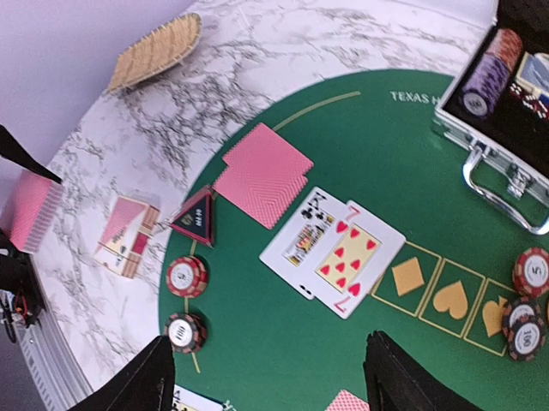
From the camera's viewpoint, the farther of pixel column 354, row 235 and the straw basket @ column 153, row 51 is the straw basket @ column 153, row 51.
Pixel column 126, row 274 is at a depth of 306 mm.
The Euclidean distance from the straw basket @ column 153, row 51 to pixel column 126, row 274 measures 426 mm.
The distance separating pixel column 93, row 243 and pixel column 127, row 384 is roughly 366 mm.
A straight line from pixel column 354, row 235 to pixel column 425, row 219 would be 67 mm long.
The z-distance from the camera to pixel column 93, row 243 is 363 mm.
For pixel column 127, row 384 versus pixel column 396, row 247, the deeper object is pixel column 396, row 247.
